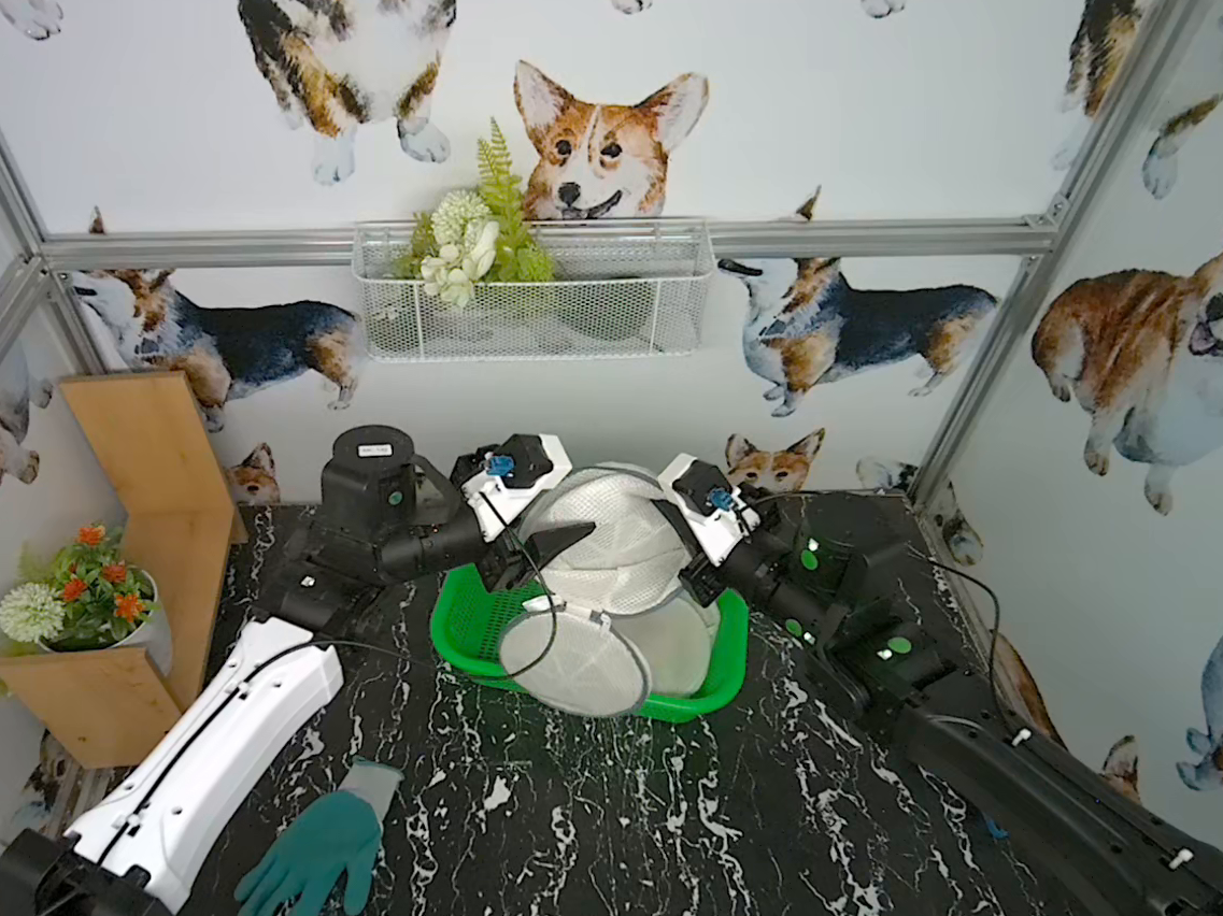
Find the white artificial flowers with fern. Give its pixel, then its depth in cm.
(468, 240), 80.7 cm
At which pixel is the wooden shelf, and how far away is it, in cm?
(156, 451), 105.0 cm
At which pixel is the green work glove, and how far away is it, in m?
(328, 834), 0.911 m
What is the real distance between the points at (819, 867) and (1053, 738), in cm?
38.3
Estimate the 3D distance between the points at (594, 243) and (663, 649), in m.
0.49
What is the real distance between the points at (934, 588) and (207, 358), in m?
1.05
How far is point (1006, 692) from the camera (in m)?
1.08
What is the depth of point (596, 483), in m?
0.70
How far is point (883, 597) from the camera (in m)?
0.57
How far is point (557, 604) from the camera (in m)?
0.76
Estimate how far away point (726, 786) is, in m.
0.94
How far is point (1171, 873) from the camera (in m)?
0.43
